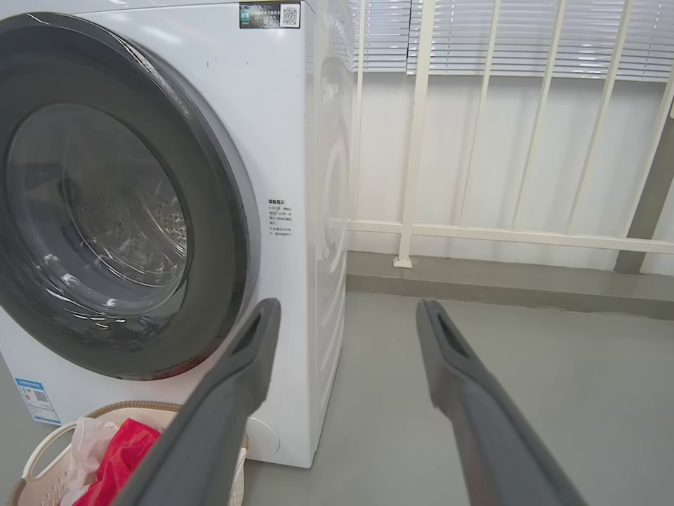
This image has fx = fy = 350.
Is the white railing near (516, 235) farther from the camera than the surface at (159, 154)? Yes.
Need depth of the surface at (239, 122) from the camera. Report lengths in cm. I'd estimate 42 cm.
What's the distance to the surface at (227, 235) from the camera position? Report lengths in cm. The surface at (227, 235) sits about 42 cm away.
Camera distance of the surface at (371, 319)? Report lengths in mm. Somewhere near 1135 mm.
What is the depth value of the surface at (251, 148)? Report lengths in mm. 431 mm or so.
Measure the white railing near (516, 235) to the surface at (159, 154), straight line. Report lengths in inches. Around 48 in, point to point.
